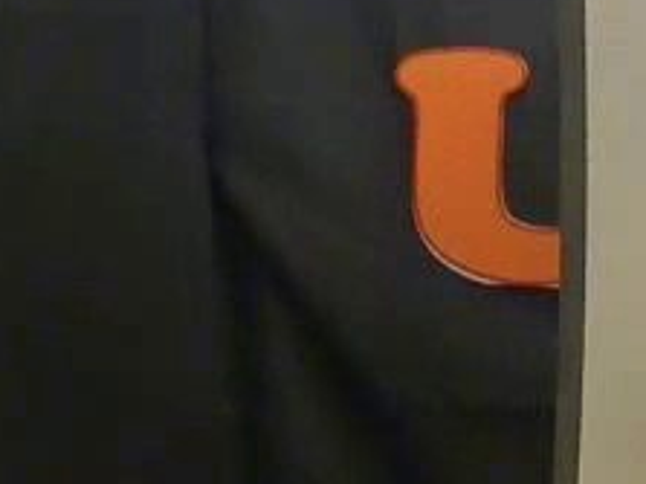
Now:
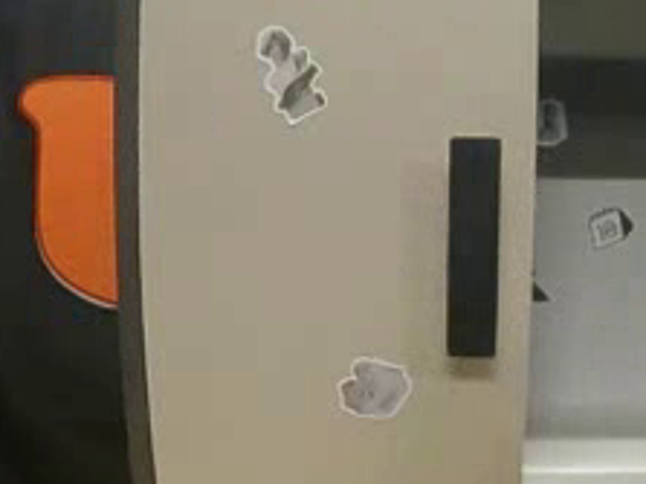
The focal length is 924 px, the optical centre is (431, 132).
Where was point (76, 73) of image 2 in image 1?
[454, 46]
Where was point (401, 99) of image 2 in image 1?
out of view
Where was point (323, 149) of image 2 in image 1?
out of view
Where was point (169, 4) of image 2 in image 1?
out of view
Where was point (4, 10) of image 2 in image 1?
out of view
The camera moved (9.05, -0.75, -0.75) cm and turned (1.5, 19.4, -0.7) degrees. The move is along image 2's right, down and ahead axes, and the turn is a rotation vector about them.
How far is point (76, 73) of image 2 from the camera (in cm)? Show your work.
In image 1: (454, 46)
Lens distortion: too large to triangulate
Estimated depth ≈ 104.2 cm
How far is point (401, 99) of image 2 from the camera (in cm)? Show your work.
In image 1: out of view, so can't triangulate
Estimated depth ≈ 55.7 cm
